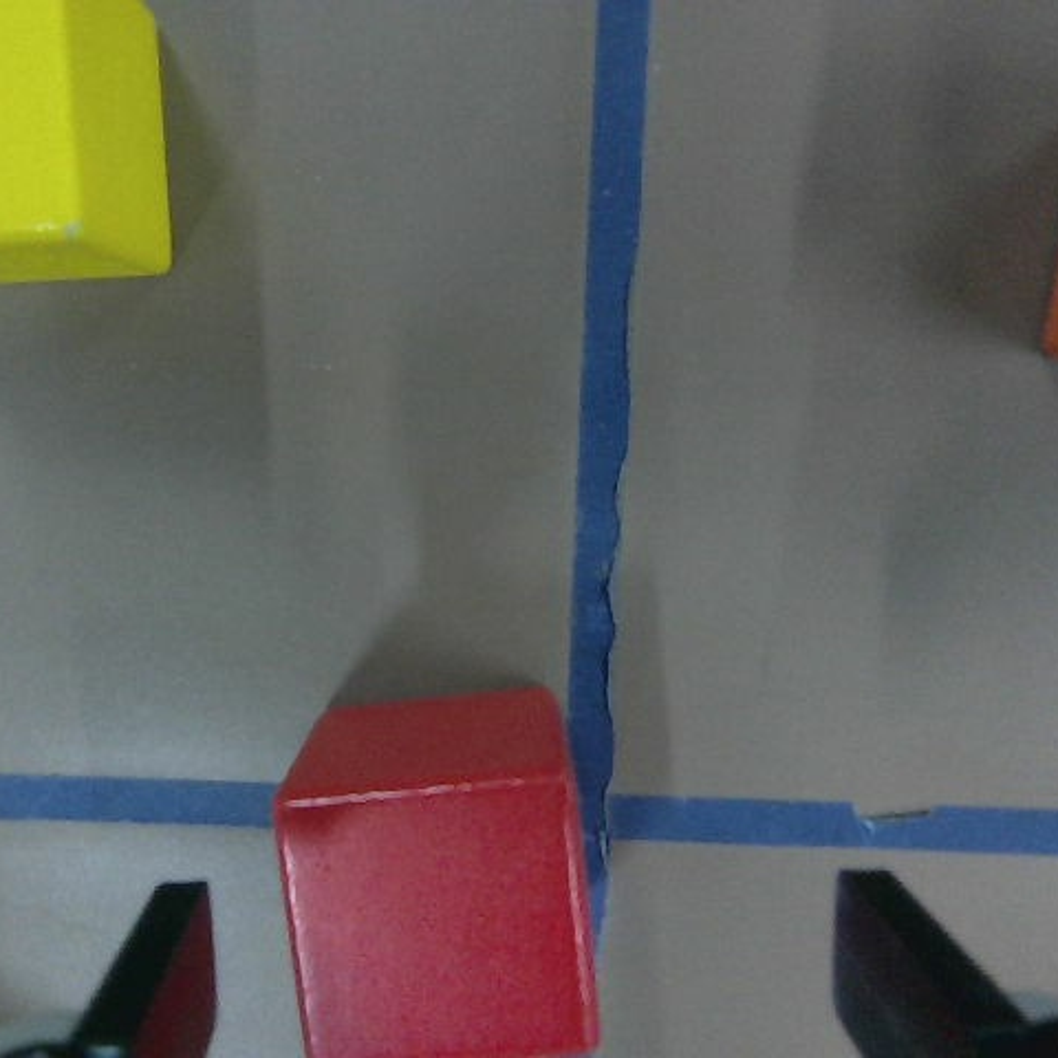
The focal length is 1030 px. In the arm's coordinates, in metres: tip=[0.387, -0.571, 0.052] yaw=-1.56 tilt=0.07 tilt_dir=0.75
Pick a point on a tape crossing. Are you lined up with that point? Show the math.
Tape crossing: pixel (616, 823)
Spot straight below the gripper: (515, 885)
Error right in the image: about 0.022 m
Error up in the image: about -0.007 m (measured in the arm's xy plane; from this camera angle, the point appears above the landing spot)
Image right, in the arm's axes = (cos(yaw), sin(yaw)) = (cos(-1.56), sin(-1.56)) = (0.011, -1.000)
Image up, in the arm's axes = (-sin(yaw), cos(yaw)) = (1.000, 0.011)
Move = error right * image right + error up * image up = 0.022 * (0.011, -1.000) + (-0.007) * (1.000, 0.011) = (-0.007, -0.022) m
New position = tip + move = (0.387, -0.571) + (-0.007, -0.022) = (0.380, -0.593) m
Distance to move = sqrt((-0.007)^2 + (-0.022)^2) = 0.023 m
Lined up (within 0.02 m)? 0.023 >= 0.02, so no
